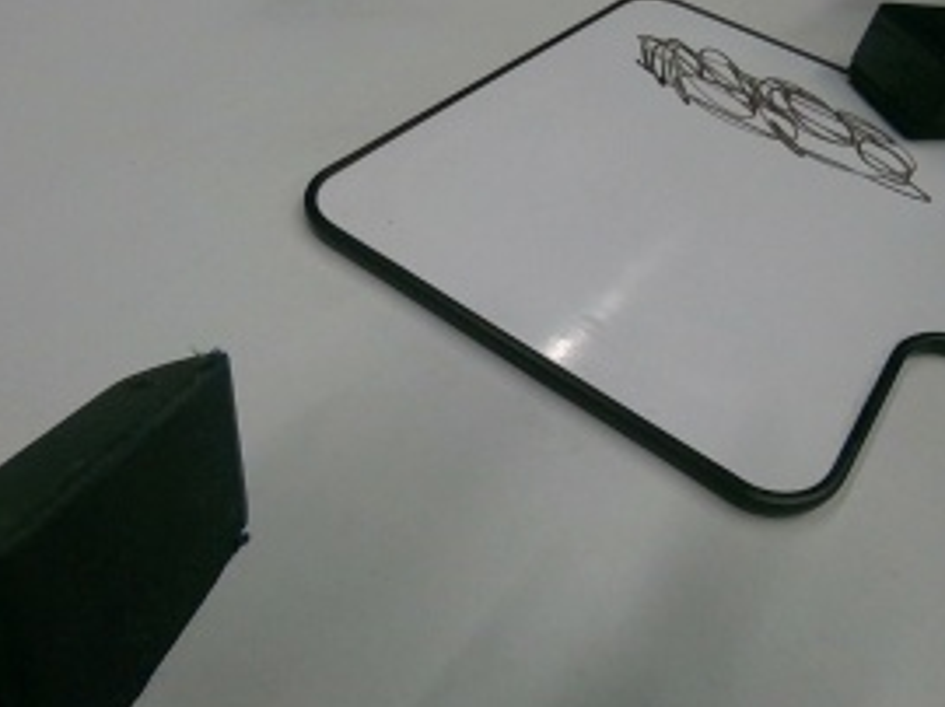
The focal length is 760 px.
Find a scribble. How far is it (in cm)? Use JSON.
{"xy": [768, 106], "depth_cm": 27.7}
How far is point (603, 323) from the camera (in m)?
0.20
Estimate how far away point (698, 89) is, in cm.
28.1
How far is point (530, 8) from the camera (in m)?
0.32
